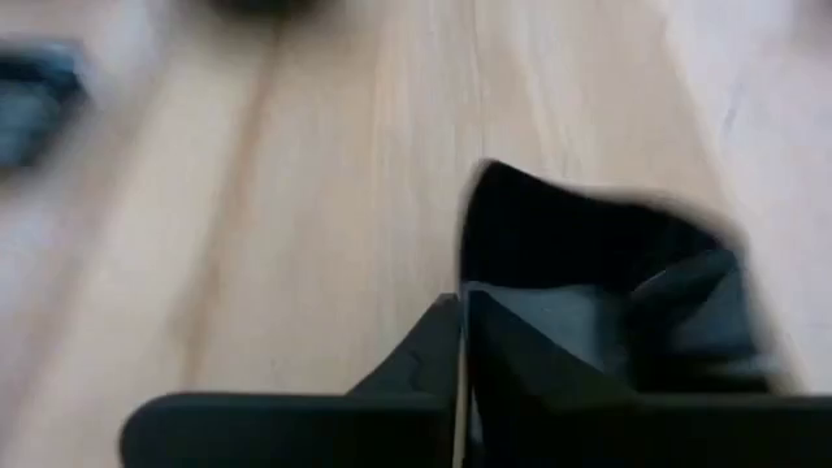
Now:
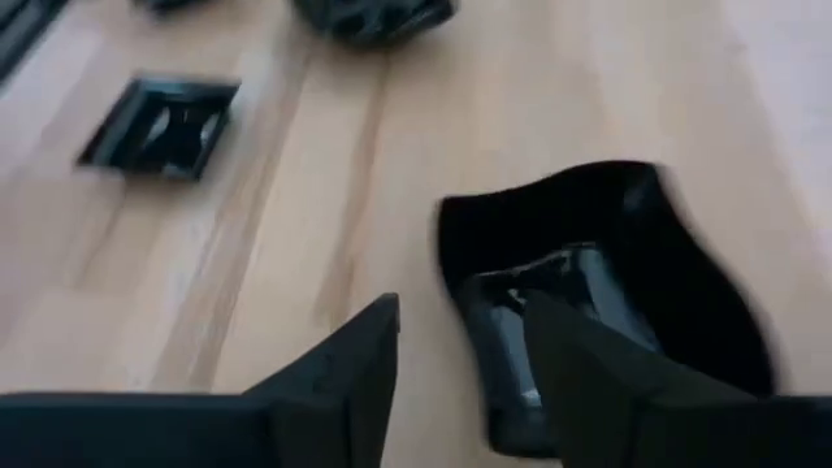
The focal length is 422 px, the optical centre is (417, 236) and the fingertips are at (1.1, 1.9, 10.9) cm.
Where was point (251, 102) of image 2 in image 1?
[118, 72]
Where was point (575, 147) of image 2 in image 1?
[487, 134]
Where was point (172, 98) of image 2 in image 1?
[13, 71]
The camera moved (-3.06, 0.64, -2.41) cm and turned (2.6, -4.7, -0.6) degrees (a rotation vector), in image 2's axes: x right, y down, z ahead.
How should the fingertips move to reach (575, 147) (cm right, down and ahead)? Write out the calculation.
Same point in image 1: (487, 134)
Lens distortion: small
Without the rotation = (487, 134) rotated by (-2.6, 4.7, 0.6) degrees = (523, 153)
Shift in x = 523 - 575 = -52 px
Pixels from centre = 523 - 417 = 106 px
Depth = (focal length * move right - pixels from centre * move ahead) / shift = (422 * (-3.06) - 106 * (-2.41)) / (-52) = (-1291.32 - (-255.46)) / (-52) = -1035.86 / (-52) = 19.9 cm
Right of the camera = (x - centre x) * depth / focal length = (575 - 417) * 19.9 / 422 = 7.5 cm
Down from the camera = (y - centre y) * depth / focal length = (147 - 236) * 19.9 / 422 = -4.2 cm
From the fingertips = (right, down, depth) - fingertips = (7.5, -4.2, 19.9) - (1.1, 1.9, 10.9) = (6.4, -6.1, 9.0) cm
Between the fingers? no
